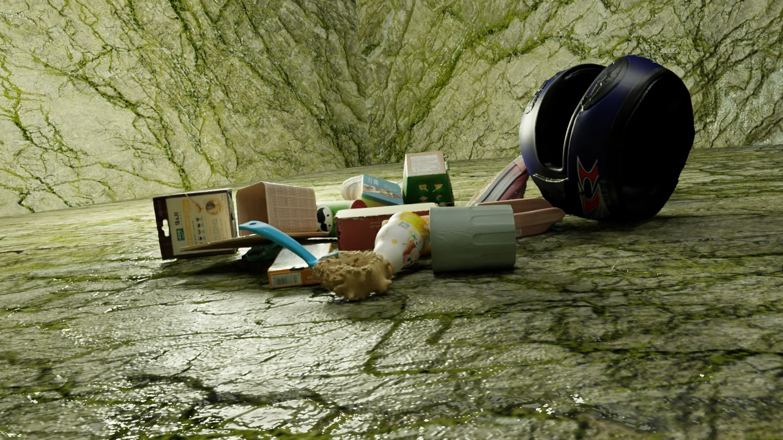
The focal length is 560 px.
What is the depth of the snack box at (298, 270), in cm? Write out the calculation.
Endpoints: (269, 287), (331, 243)
Real span ~ 10.6 cm
Apparent span = sqrt((331 - 269)**2 + (287 - 243)**2) = 76 px
Depth = focal length * real span / apparent span = 560 * 10.6 / 76 = 78.1 cm
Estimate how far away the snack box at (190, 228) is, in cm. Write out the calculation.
Endpoints: (157, 229), (236, 220)
Real span ~ 14.0 cm
Apparent span = sqrt((236 - 157)**2 + (229 - 220)**2) = 80 px
Depth = focal length * real span / apparent span = 560 * 14.0 / 80 = 98.0 cm
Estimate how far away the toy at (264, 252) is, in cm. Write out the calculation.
Endpoints: (242, 255), (281, 249)
Real span ~ 6.2 cm
Apparent span = sqrt((281 - 242)**2 + (255 - 249)**2) = 39 px
Depth = focal length * real span / apparent span = 560 * 6.2 / 39 = 89.0 cm
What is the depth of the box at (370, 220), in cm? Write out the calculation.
Endpoints: (335, 213), (437, 205)
Real span ~ 16.2 cm
Apparent span = sqrt((437 - 335)**2 + (213 - 205)**2) = 102 px
Depth = focal length * real span / apparent span = 560 * 16.2 / 102 = 88.9 cm
